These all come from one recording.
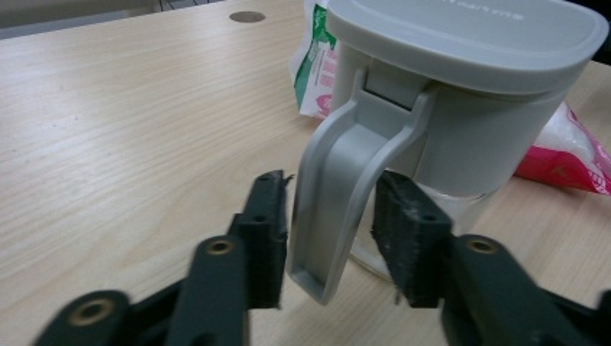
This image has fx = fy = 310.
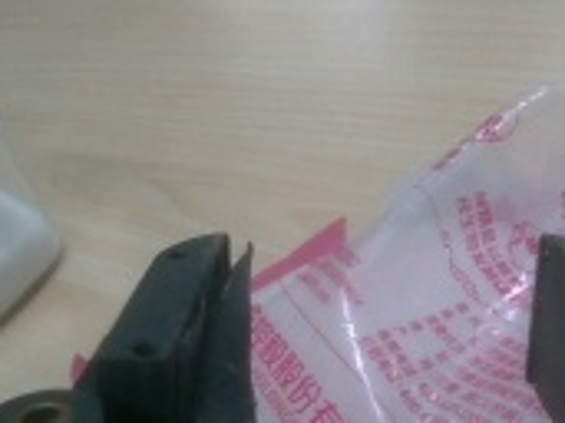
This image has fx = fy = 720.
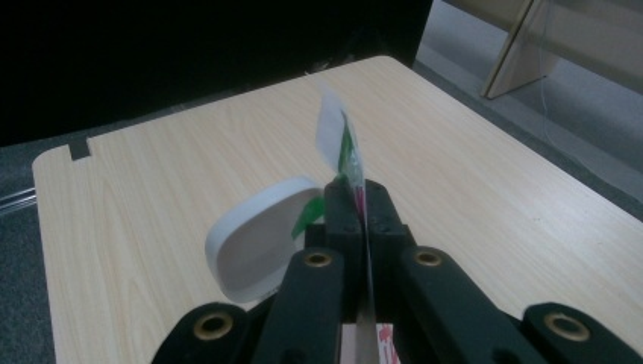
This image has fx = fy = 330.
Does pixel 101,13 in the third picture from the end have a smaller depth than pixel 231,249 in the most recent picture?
no
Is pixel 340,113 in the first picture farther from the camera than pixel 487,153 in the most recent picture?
no
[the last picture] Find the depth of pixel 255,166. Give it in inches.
approximately 16.6in
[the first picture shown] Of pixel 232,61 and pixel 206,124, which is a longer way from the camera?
pixel 232,61
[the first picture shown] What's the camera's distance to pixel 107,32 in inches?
approximately 14.1in
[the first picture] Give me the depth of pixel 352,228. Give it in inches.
approximately 3.6in
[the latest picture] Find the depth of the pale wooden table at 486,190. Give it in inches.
approximately 16.5in
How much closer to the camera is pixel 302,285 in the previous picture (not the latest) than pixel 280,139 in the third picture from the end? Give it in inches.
2.0in
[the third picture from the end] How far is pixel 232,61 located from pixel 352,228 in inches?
approximately 11.0in
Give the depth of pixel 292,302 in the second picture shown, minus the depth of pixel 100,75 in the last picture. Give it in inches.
-26.9in
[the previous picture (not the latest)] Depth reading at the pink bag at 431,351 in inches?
approximately 6.3in
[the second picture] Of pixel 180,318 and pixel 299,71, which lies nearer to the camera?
pixel 180,318
